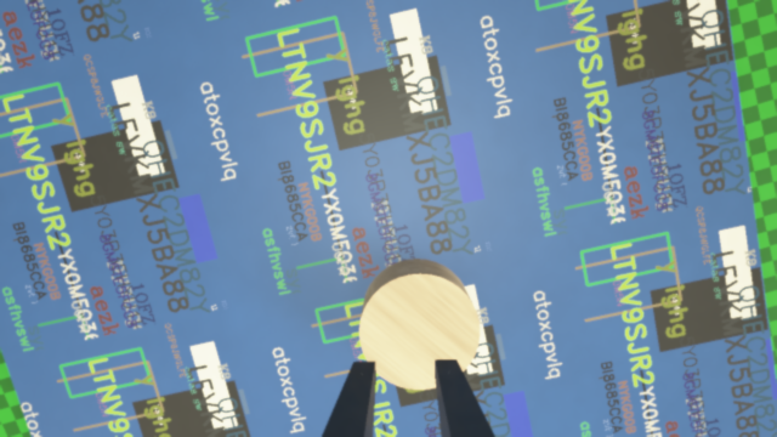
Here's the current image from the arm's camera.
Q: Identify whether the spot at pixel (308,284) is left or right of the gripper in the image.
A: left
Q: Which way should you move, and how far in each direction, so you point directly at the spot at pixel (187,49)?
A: left 11.3 centimetres and up 11.0 centimetres
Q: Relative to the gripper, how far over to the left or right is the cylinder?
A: right 0.7 centimetres
